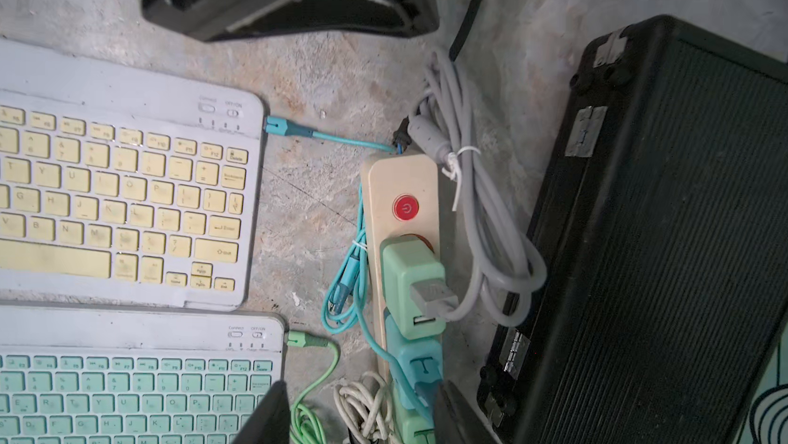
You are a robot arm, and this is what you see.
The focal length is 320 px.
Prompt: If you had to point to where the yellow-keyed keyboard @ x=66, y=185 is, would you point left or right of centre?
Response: left

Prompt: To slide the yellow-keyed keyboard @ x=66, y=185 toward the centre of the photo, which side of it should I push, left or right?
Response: left

